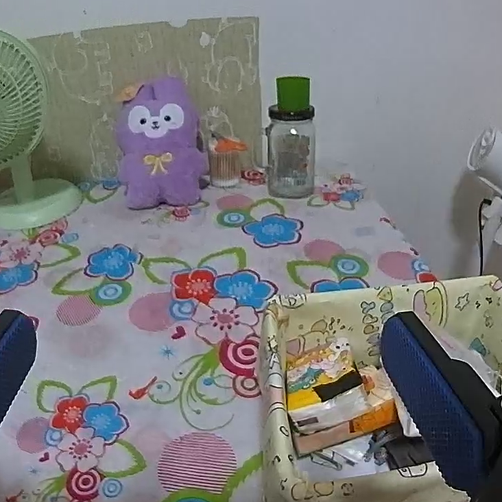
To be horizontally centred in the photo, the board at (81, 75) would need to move right.
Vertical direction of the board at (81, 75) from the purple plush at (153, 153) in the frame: up
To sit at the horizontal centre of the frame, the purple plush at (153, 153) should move right.
